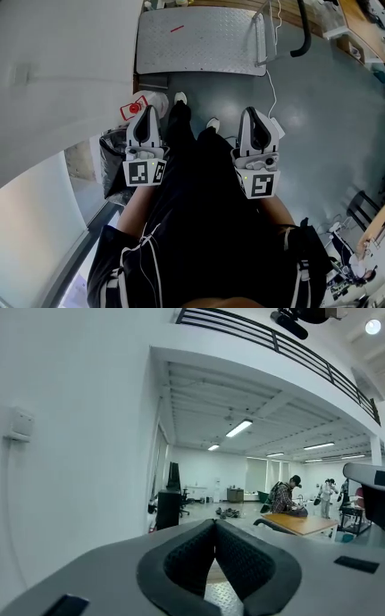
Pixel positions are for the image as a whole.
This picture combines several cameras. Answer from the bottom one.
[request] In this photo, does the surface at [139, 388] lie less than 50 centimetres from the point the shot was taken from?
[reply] no
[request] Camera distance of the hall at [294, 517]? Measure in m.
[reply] Maybe 1.986 metres.
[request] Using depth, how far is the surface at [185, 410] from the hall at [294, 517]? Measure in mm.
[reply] Just about 3246 millimetres.
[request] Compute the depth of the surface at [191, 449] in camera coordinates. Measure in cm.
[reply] Maybe 643.2 centimetres.
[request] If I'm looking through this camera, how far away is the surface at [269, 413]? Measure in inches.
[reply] Around 86.3 inches.
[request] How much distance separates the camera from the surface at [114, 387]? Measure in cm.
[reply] About 76.1 centimetres from the camera.
